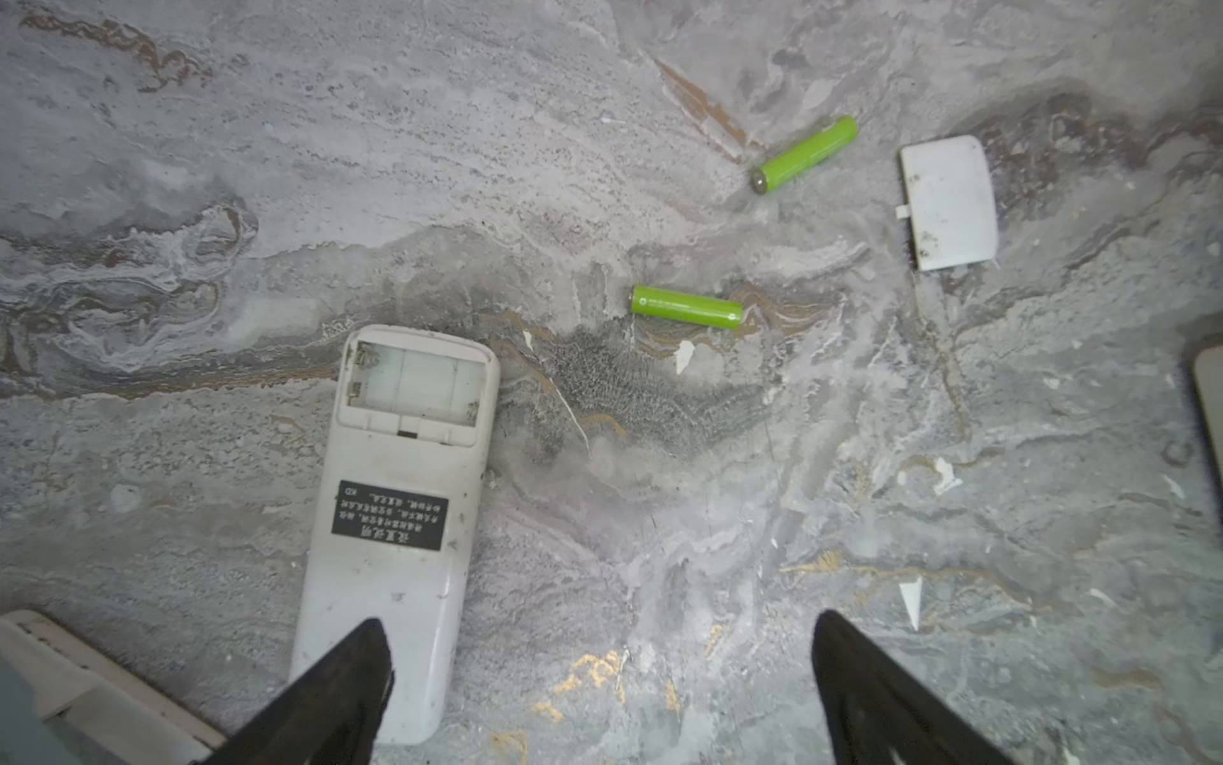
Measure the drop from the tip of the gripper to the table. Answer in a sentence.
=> The fingertips are 7.4 centimeters off the table.
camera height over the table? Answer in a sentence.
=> The camera is 16.9 centimeters above the table.
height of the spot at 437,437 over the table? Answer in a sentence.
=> Measured up from the table, the spot at 437,437 is at 1.6 centimeters.
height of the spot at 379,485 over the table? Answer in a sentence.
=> The spot at 379,485 is 1.8 centimeters above the table.
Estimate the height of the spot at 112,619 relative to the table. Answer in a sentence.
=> The spot at 112,619 is 0.0 centimeters above the table.
